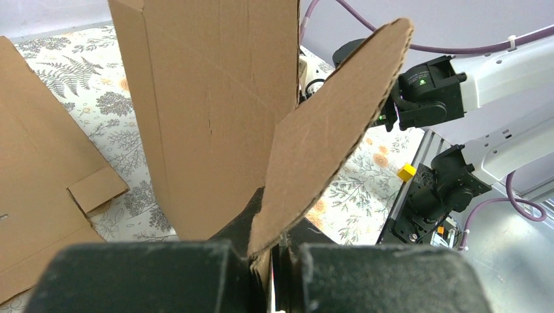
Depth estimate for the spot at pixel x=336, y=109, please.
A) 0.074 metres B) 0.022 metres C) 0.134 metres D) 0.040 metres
A) 0.074 metres
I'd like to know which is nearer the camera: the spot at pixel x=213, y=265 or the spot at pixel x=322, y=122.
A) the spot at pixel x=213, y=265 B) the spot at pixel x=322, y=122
A) the spot at pixel x=213, y=265
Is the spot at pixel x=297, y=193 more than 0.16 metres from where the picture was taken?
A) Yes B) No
B) No
